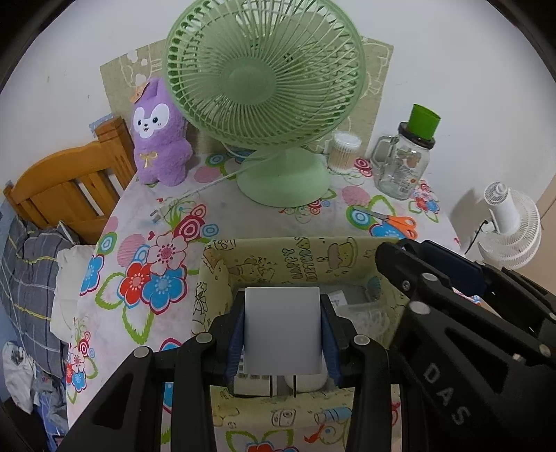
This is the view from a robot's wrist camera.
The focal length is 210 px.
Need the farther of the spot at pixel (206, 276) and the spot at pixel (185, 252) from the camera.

spot at pixel (185, 252)

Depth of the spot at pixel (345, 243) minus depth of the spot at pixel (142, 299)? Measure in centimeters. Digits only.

-5.2

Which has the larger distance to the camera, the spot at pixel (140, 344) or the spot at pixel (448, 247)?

spot at pixel (448, 247)

